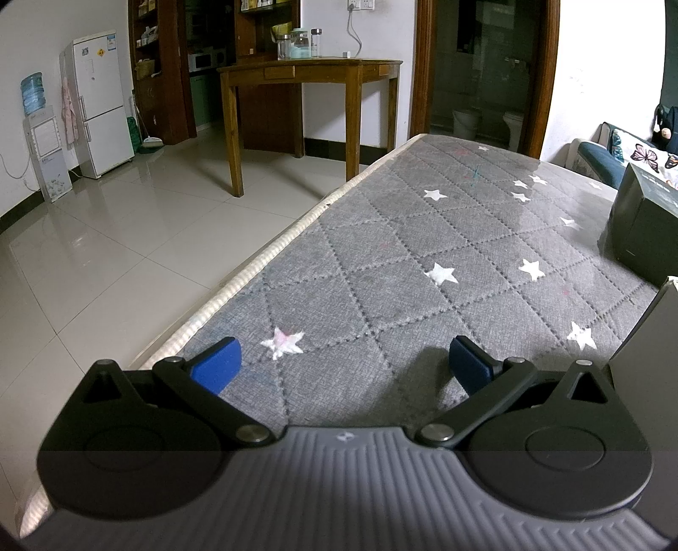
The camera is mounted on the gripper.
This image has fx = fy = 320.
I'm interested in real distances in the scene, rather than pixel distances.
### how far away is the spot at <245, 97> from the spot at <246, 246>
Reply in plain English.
The segment joining the spot at <246, 246> and the spot at <245, 97> has a length of 1.55 m.

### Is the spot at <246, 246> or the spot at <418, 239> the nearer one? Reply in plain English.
Between the spot at <246, 246> and the spot at <418, 239>, the one more in the foreground is the spot at <418, 239>.

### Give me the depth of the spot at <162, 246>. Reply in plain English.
The depth at the spot at <162, 246> is 1.36 m.

